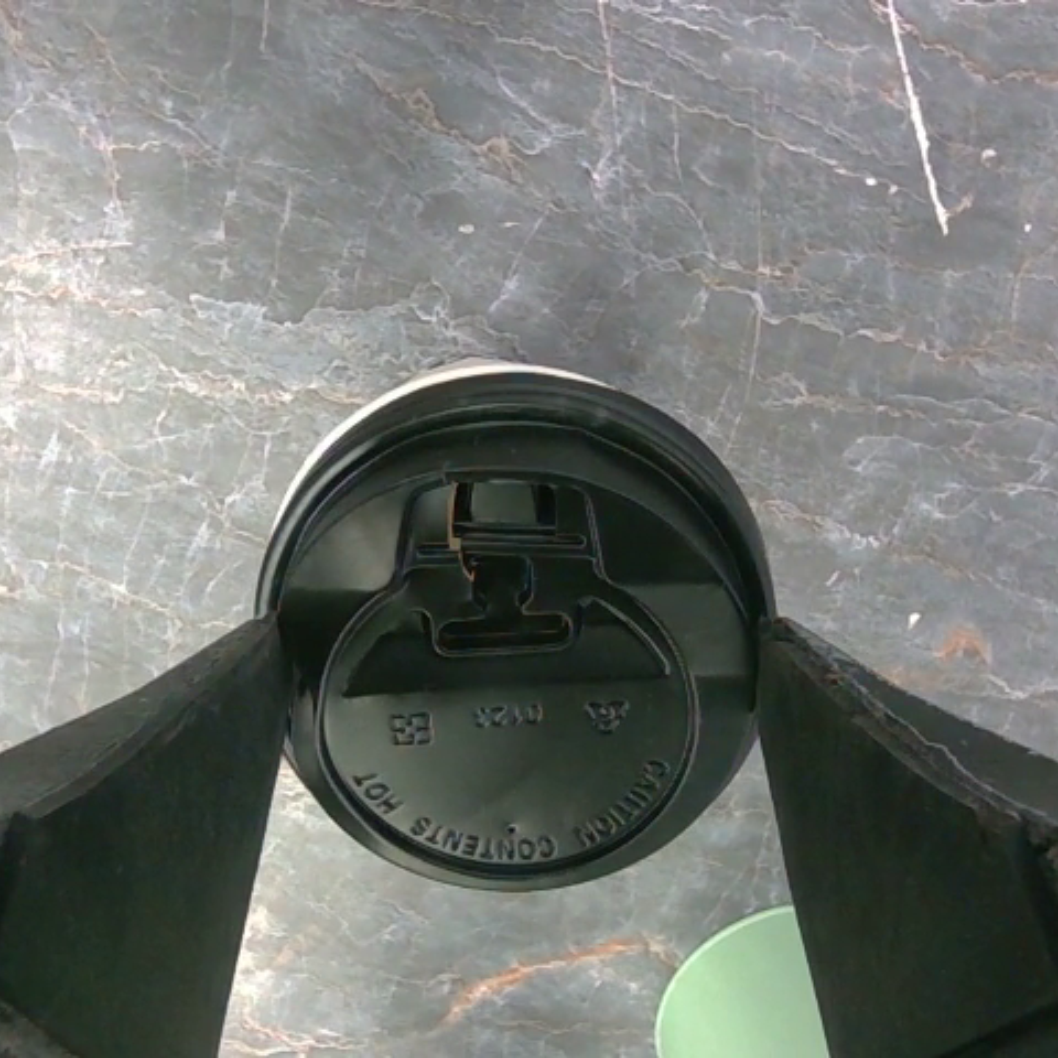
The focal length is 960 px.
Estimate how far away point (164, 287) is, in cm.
25.8
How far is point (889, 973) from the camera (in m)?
0.094
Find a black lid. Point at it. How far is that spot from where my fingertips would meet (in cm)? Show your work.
Where the fingertips would meet: at (518, 639), depth ≈ 15.0 cm
Black lid: at (516, 594), depth ≈ 14.3 cm
Ahead = object depth - fingertip depth = 14.3 - 15.0 = -0.7 cm
Right of the fingertips ≈ 0.0 cm
Down from the fingertips ≈ -0.7 cm
Distance = √(ahead² + right² + down²) = √((-0.7)² + 0.0² + (-0.7)²) = 1.0 cm
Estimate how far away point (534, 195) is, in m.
0.260
